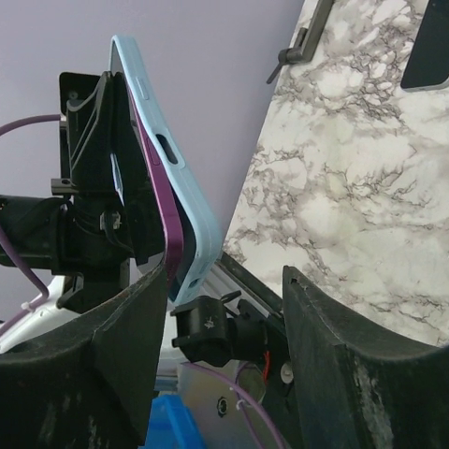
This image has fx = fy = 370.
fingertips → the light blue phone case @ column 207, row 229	2 centimeters
